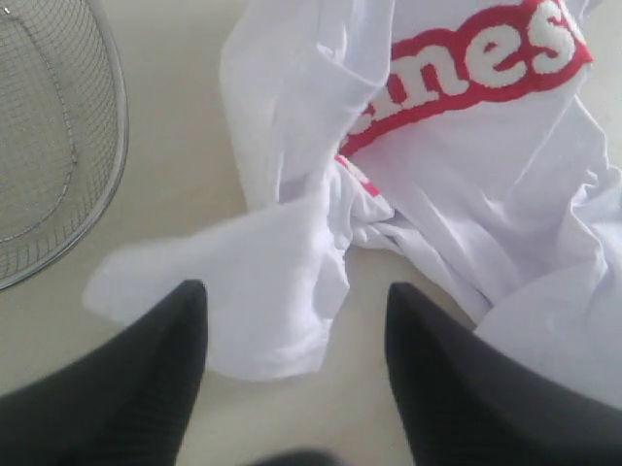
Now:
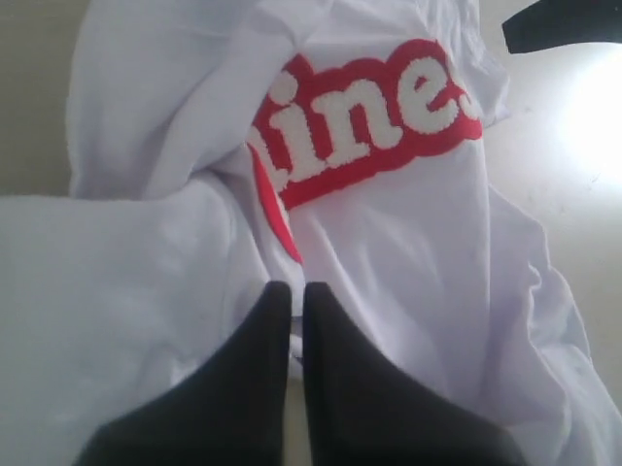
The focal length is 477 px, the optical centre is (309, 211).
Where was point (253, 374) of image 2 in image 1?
on the gripper
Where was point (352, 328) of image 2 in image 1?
on the gripper
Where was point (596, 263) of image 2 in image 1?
out of view
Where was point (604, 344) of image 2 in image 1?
out of view
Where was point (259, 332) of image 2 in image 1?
on the gripper
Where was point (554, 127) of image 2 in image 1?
out of view
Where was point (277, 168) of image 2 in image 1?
[367, 108]
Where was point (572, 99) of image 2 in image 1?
out of view
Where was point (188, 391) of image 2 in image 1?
on the gripper
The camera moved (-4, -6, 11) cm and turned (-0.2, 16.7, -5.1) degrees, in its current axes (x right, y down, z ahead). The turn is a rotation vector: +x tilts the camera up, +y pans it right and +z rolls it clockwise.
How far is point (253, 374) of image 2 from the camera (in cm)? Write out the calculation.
In image 1: it moves with the camera, so can't triangulate
Depth by eye ≈ 7.3 cm
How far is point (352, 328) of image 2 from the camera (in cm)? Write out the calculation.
In image 1: it moves with the camera, so can't triangulate
Depth by eye ≈ 9.0 cm
